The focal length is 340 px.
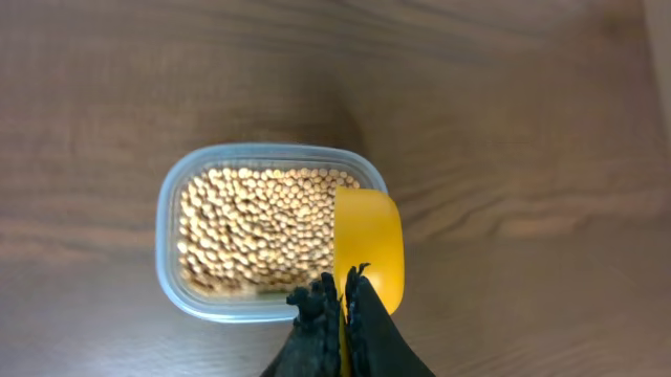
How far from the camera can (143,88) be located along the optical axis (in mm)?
296

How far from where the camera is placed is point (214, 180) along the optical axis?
24.7cm

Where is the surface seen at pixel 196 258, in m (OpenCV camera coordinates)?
(-0.094, 0.050, 0.235)

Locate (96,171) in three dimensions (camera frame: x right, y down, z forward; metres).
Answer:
(-0.193, -0.013, 0.277)

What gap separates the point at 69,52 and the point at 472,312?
1.437 feet

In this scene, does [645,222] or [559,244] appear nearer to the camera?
[559,244]

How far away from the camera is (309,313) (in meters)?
0.080

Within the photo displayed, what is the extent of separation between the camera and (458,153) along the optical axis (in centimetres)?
36.4

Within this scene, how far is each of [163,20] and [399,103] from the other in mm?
240

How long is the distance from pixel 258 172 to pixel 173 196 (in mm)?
63

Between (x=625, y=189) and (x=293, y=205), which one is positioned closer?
(x=293, y=205)

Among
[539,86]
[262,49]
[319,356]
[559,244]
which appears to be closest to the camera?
[319,356]

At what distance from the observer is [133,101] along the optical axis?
292mm

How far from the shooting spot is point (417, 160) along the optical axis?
350 millimetres

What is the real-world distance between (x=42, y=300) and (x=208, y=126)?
7.23 inches

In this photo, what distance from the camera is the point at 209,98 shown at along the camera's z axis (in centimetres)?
30.8

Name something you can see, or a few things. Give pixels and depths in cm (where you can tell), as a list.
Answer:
- scoop (369,246)
- tub (168,209): 22.1 cm

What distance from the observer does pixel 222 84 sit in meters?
0.313
